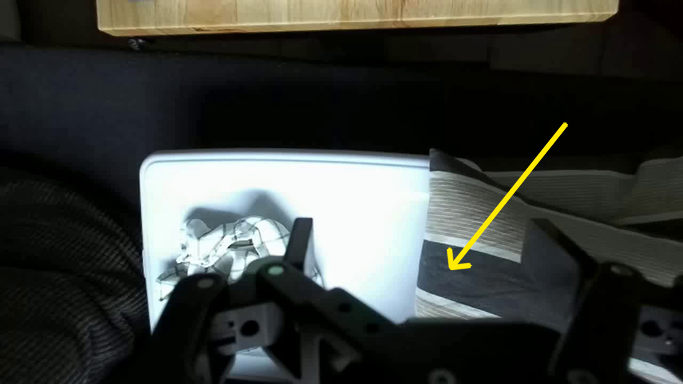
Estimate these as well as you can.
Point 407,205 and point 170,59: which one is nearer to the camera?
point 407,205
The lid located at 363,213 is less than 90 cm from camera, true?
yes
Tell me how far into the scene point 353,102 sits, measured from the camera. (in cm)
75.4 cm
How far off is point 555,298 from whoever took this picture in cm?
13.6 cm
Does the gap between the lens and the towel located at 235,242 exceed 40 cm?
yes
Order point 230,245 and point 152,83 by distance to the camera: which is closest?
point 230,245
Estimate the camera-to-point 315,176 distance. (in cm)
62.9 cm
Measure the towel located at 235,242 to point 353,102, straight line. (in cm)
34.1 cm
